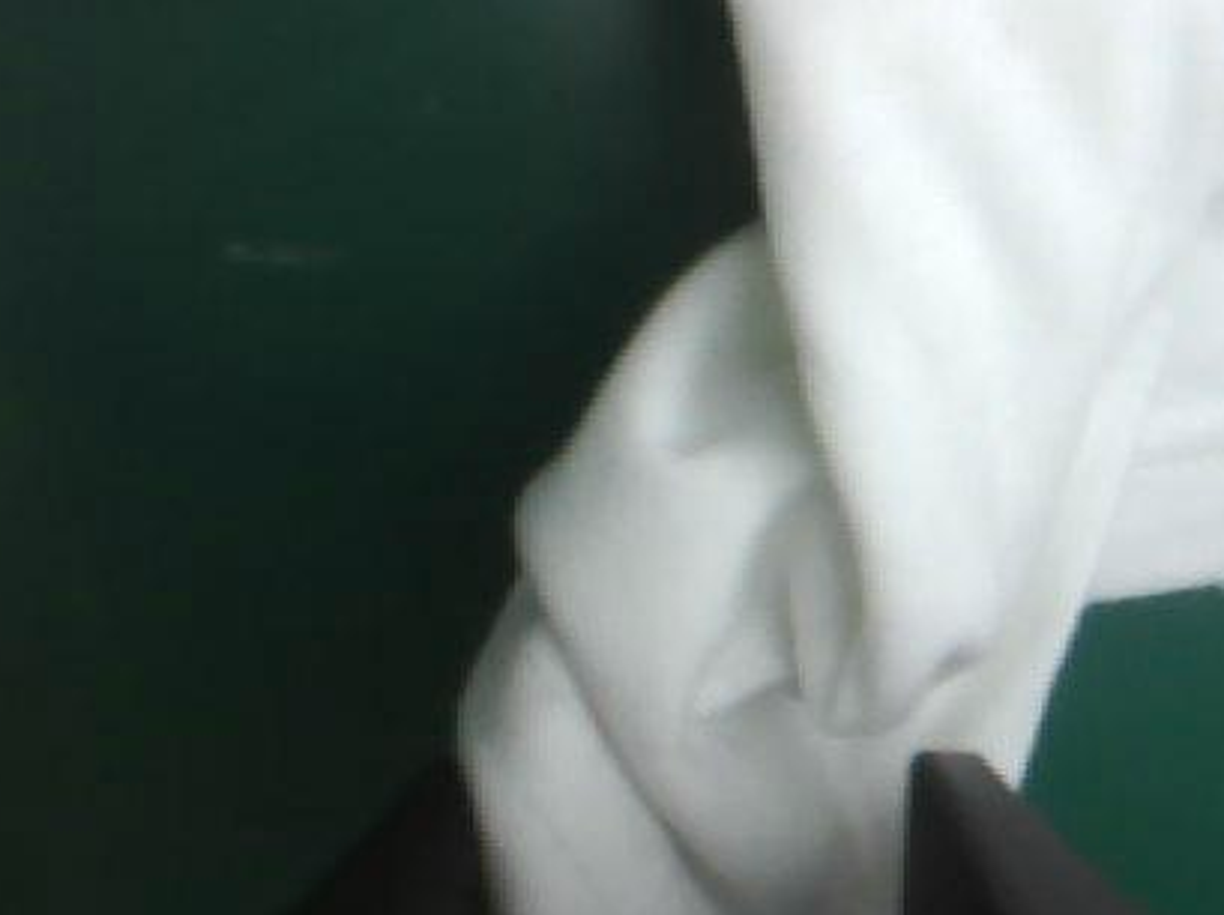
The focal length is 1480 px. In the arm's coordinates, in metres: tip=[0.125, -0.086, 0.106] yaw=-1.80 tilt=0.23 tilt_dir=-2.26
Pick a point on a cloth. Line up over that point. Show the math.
Cloth: at (1066, 366)
Going straight down, the gripper lands at: (725, 858)
Gap right in the picture ≈ 0.032 m
Gap up in the picture ≈ 0.035 m
Picture right, in the arm's axes = (cos(yaw), sin(yaw)) = (cos(-1.80), sin(-1.80)) = (-0.227, -0.974)
Picture up, in the arm's axes = (-sin(yaw), cos(yaw)) = (0.974, -0.227)
Move = gap right × picture right + gap up × picture up = 0.032 × (-0.227, -0.974) + 0.035 × (0.974, -0.227) = (0.027, -0.039) m
Target = tip + move = (0.125, -0.086) + (0.027, -0.039) = (0.152, -0.125) m
Length of the move = √(0.027² + (-0.039)²) = 0.047 m
Lined up before the move (within 0.02 m)? 0.047 ≥ 0.02, so no
